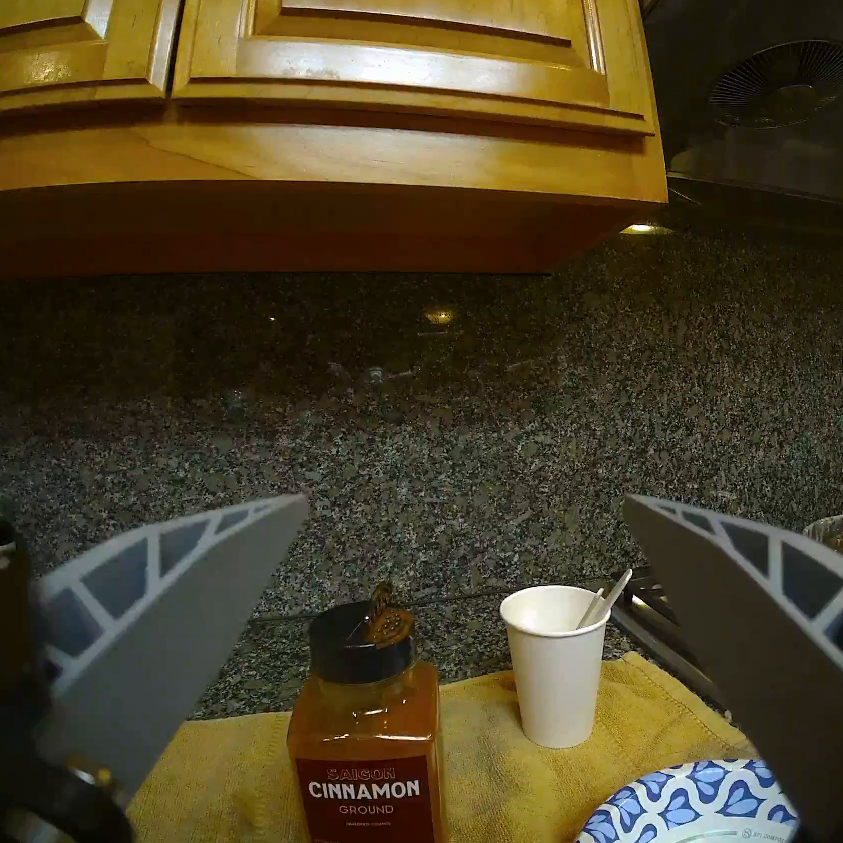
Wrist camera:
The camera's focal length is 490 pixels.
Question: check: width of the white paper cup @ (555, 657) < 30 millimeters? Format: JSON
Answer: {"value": false}

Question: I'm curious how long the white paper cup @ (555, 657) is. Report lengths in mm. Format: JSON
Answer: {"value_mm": 126}

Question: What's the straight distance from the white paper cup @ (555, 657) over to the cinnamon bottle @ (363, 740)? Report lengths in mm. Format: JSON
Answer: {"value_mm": 177}

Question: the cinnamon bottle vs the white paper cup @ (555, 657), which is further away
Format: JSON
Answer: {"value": "white paper cup"}

